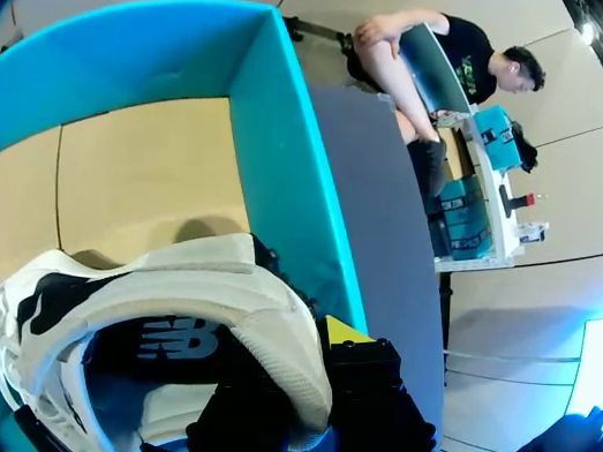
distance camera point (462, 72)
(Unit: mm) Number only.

764

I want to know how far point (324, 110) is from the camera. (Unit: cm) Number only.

32.9

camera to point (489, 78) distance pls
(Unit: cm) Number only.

75.3

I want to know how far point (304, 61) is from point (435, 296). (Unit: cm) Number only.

159.8

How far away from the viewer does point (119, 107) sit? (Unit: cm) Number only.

18.6

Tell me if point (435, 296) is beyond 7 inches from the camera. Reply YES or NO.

YES

